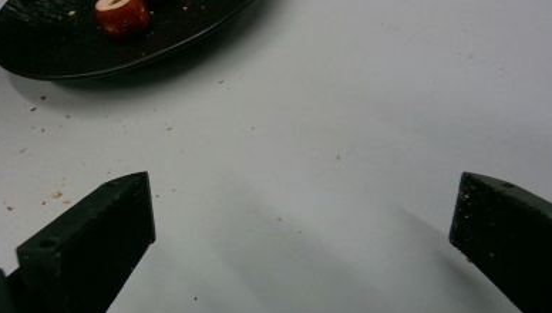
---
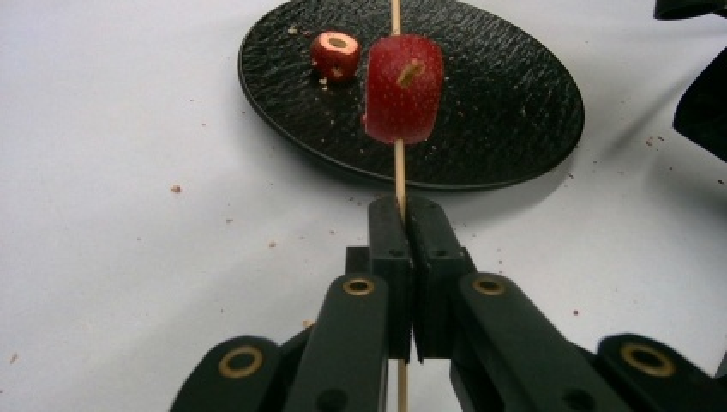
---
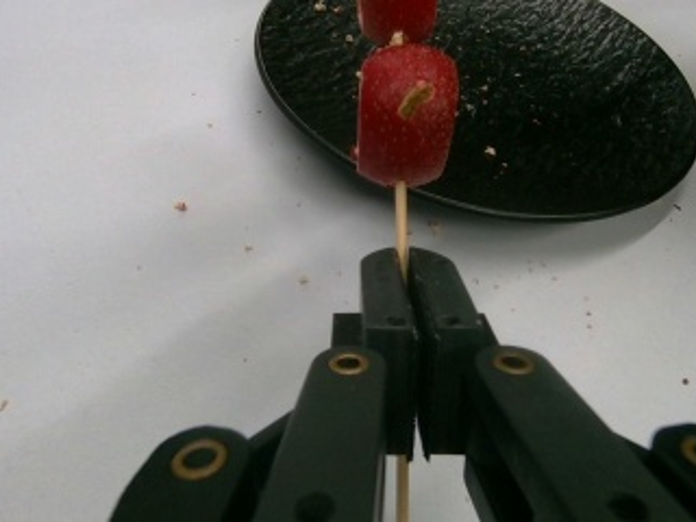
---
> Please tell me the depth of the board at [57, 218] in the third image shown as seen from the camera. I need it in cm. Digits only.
17.2
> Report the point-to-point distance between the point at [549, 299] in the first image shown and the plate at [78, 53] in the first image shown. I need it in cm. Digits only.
23.9
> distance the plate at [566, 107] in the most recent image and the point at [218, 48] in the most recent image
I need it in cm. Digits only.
17.6
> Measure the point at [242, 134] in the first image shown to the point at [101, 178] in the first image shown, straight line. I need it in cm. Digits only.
7.1
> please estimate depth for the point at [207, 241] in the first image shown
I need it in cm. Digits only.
12.1
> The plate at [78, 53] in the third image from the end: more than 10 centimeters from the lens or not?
yes
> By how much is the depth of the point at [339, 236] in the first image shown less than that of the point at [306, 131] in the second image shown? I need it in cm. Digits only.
6.9
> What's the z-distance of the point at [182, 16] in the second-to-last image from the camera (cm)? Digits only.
27.6
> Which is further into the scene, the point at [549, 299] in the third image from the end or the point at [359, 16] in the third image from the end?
point at [359, 16] in the third image from the end
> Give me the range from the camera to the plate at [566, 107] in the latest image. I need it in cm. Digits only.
22.5
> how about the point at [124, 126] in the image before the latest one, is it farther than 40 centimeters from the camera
no
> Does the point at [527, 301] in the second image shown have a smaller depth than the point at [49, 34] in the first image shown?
yes
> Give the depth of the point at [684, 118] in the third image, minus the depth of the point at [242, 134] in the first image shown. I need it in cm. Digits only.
6.2
